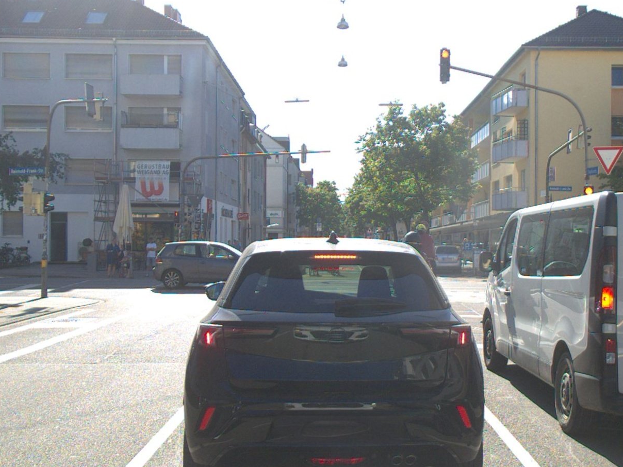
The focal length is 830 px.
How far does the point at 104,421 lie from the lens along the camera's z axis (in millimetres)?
7217

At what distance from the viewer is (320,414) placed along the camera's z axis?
442cm

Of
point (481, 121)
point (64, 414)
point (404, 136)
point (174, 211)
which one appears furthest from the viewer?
point (481, 121)

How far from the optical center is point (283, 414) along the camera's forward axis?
4582 millimetres

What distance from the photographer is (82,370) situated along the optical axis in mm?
10178

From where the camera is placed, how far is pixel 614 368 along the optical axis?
20.1 ft

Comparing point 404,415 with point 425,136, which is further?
point 425,136

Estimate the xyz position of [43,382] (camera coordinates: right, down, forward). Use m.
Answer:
(-2.96, 1.57, 9.37)

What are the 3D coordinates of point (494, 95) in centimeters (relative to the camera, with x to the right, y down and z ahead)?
(1284, -921, 5787)

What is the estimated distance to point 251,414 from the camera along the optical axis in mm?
4589

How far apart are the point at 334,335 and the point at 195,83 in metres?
44.1

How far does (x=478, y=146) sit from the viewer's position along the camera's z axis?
6651 centimetres

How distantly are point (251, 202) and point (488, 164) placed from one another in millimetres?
22935

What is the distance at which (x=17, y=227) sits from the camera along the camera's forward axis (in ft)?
157

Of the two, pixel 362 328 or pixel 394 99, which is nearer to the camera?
pixel 362 328

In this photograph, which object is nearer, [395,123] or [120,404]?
[120,404]

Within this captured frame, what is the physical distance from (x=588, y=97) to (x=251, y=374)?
45568mm

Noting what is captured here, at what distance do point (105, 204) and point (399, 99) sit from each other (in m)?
21.2

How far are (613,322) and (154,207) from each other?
140ft

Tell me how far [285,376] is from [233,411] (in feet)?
1.22

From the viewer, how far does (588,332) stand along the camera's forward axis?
21.2 feet

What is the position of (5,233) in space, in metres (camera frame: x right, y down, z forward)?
(-17.09, 0.00, 47.70)

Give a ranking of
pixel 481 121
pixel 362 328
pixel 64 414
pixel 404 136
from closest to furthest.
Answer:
pixel 362 328 → pixel 64 414 → pixel 404 136 → pixel 481 121
